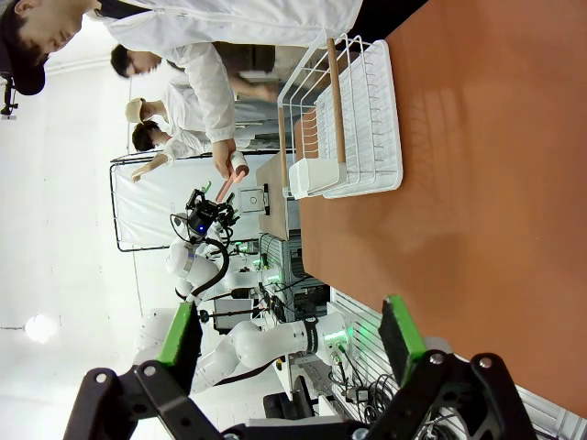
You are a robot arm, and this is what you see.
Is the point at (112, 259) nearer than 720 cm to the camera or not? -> yes
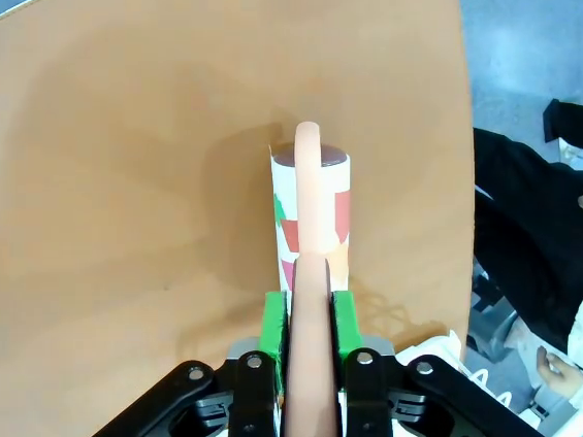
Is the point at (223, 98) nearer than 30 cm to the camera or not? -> yes
